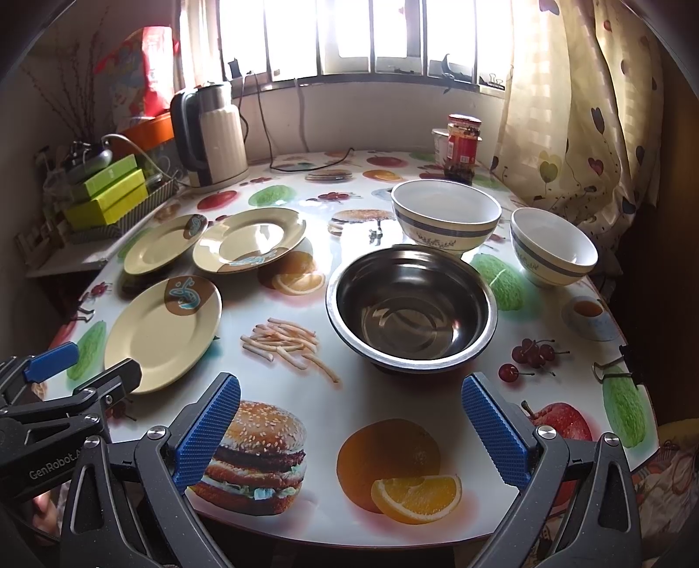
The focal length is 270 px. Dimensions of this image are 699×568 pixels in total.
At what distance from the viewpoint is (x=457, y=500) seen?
119 millimetres

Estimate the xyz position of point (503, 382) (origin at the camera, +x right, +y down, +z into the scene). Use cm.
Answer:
(11.9, 6.7, 17.5)

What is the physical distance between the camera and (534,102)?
380mm

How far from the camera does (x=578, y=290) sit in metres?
0.241

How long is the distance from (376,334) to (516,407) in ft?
0.463

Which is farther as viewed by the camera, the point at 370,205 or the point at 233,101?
the point at 233,101

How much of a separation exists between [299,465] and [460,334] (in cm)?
15.4

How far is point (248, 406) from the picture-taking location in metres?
0.173

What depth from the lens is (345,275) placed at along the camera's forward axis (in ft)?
0.704

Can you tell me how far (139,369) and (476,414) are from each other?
0.182 metres

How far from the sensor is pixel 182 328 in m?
0.224

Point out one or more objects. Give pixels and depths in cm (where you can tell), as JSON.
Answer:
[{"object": "jar", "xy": [463, 147], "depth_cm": 42.0}, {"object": "steel bowl", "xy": [412, 308], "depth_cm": 22.8}, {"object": "curtain", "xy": [581, 109]}, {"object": "blue band", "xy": [445, 233]}]

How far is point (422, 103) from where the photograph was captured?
1.833 feet

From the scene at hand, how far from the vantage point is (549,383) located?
0.168 m

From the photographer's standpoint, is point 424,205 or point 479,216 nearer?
point 479,216

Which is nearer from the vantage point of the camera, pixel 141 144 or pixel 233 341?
pixel 233 341

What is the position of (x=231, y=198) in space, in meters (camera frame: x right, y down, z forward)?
(-0.220, -0.183, 0.445)

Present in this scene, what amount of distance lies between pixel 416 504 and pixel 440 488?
1.8 centimetres
